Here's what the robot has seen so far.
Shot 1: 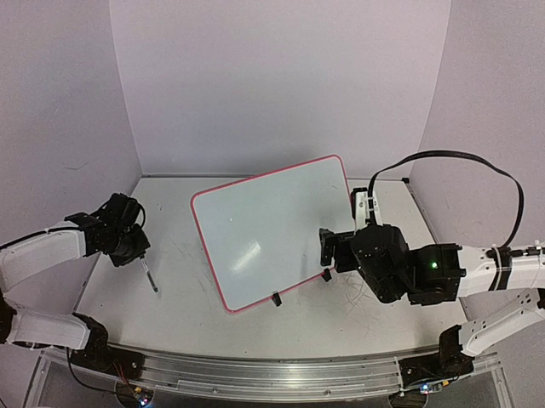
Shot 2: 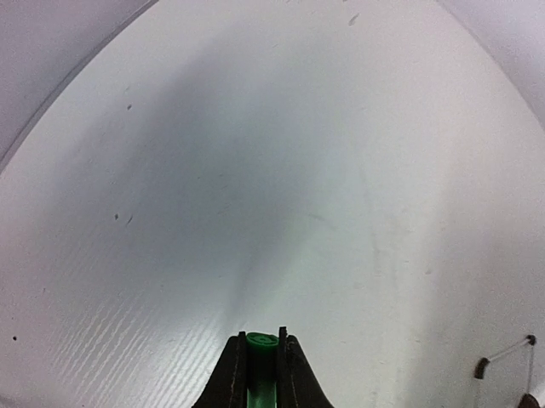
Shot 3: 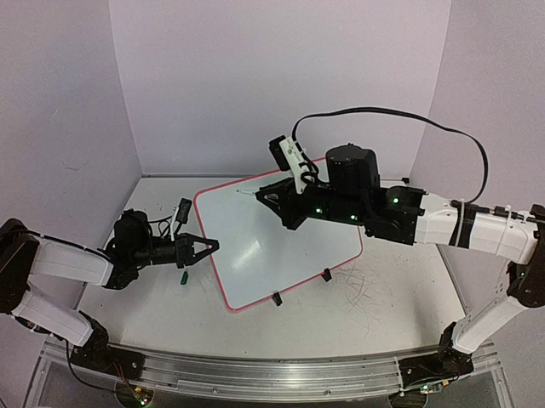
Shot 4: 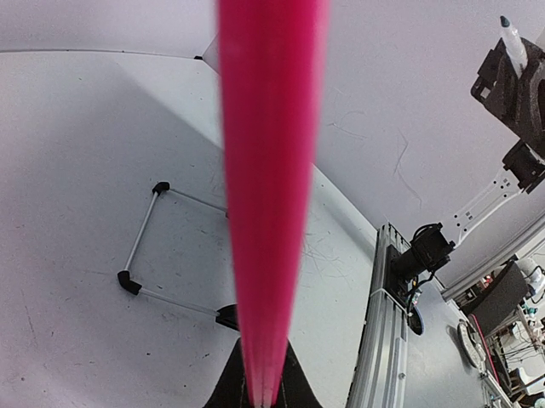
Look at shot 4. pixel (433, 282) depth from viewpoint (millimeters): 730
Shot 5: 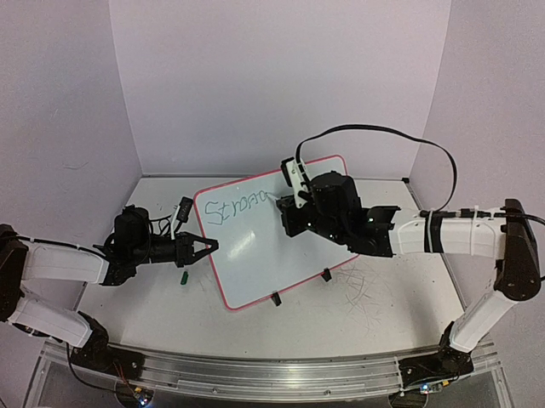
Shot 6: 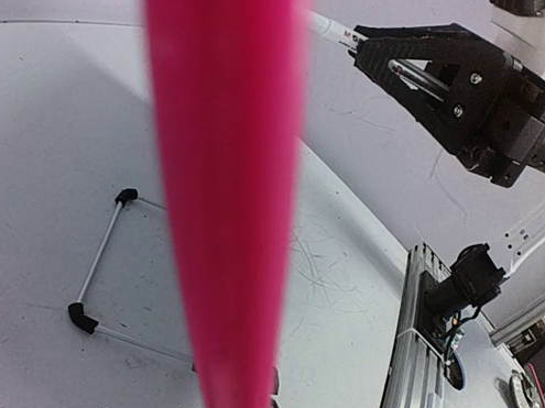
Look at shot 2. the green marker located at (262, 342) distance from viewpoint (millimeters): 81
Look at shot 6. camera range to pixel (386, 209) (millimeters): 765
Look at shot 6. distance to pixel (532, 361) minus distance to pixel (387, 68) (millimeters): 757
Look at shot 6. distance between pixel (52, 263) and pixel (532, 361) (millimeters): 1295
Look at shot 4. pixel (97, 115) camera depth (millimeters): 356
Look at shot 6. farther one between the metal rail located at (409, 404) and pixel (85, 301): metal rail located at (409, 404)
